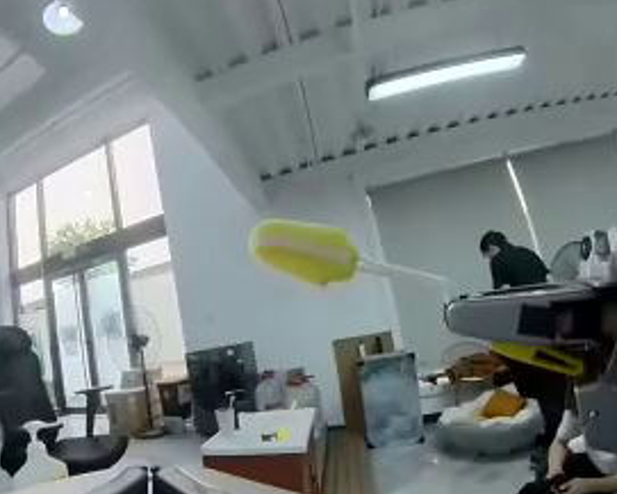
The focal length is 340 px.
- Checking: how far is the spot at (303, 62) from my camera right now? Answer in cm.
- Around 215.3 centimetres
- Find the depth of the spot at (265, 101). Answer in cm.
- Around 269.4 centimetres
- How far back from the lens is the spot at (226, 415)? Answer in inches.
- Around 54.6 inches
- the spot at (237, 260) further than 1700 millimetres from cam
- Yep
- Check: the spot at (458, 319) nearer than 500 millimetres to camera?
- Yep
